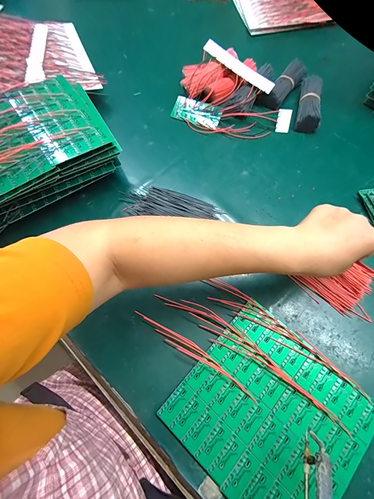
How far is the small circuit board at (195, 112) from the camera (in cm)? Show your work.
Endpoints: (174, 105), (220, 120)
Physical size ≈ 9.8 cm
Size in the image = √((220 − 174)² + (120 − 105)²) = 48 px
Focal length ≈ 250 px
Depth = focal length × physical size ÷ size in the image = 250 × 9.8 ÷ 48 = 51.0 cm
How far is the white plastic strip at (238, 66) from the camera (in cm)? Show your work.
Endpoints: (205, 44), (271, 90)
Physical size ≈ 15.8 cm
Size in the image = √((271 − 205)² + (90 − 44)²) = 80 px
Depth = focal length × physical size ÷ size in the image = 250 × 15.8 ÷ 80 = 49.4 cm
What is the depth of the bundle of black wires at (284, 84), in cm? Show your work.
Endpoints: (301, 61), (258, 106)
Physical size ≈ 12.6 cm
Size in the image = √((301 − 258)² + (106 − 61)²) = 62 px
Depth = focal length × physical size ÷ size in the image = 250 × 12.6 ÷ 62 = 50.8 cm
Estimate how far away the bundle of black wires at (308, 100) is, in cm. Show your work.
Endpoints: (315, 75), (305, 133)
Physical size ≈ 11.6 cm
Size in the image = √((315 − 305)² + (133 − 75)²) = 59 px
Depth = focal length × physical size ÷ size in the image = 250 × 11.6 ÷ 59 = 49.2 cm
